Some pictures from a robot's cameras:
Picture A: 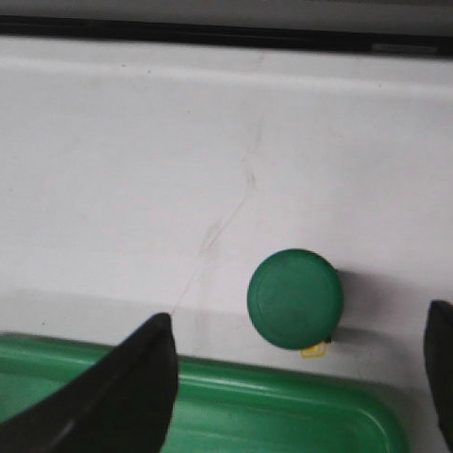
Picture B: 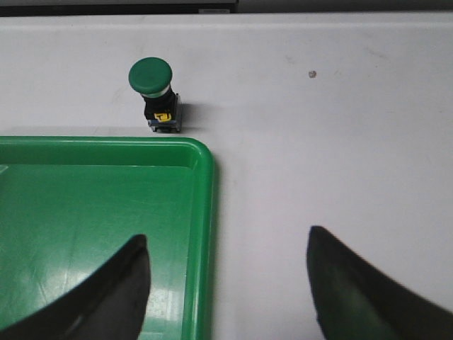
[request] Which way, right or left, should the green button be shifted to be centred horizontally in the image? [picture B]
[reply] right
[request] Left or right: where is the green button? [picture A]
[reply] right
